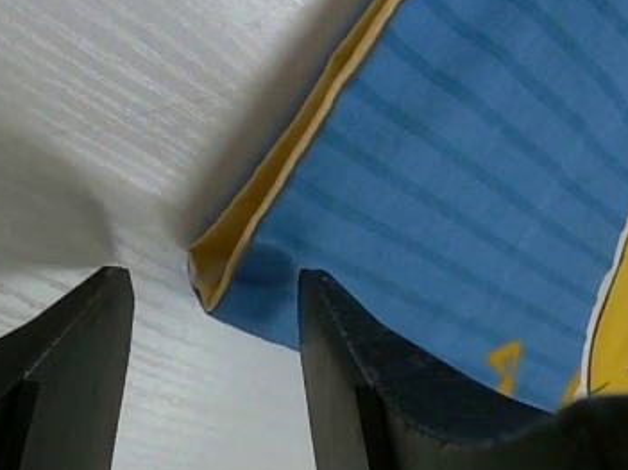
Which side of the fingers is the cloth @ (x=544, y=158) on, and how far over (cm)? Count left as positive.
-8.5
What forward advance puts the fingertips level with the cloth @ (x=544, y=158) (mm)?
41
